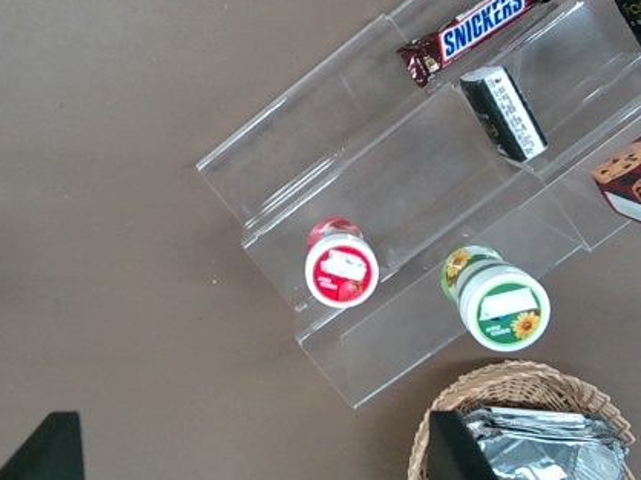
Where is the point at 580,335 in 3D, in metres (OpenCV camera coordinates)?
(0.269, 0.098, 0.651)

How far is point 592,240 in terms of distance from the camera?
0.505 m

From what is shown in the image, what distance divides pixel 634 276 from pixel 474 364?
18.4cm

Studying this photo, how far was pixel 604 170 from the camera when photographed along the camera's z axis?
1.446 feet

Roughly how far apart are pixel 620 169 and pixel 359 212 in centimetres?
24.5

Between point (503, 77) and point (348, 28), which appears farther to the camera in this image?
point (348, 28)

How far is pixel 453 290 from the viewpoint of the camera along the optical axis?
43.1cm

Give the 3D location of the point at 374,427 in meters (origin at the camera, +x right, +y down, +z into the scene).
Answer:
(0.058, 0.200, 0.668)

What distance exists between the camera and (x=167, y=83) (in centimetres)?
56.6

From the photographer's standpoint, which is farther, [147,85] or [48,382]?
[48,382]

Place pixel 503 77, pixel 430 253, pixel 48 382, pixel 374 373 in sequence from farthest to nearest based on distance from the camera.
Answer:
pixel 48 382
pixel 430 253
pixel 374 373
pixel 503 77

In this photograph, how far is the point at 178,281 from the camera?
61.7 cm

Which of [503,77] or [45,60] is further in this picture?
[45,60]

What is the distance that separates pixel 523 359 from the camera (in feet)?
2.130

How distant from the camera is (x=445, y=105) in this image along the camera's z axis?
580 millimetres

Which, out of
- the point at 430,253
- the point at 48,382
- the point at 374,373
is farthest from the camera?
the point at 48,382

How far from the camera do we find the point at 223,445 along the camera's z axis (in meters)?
0.665

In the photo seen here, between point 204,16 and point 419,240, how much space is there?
0.297 m

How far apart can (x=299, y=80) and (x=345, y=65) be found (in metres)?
0.046

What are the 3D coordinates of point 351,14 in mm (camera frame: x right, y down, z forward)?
(29, -211, 558)

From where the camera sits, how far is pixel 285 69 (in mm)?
568

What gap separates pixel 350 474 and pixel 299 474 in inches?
2.16

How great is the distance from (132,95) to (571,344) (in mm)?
510
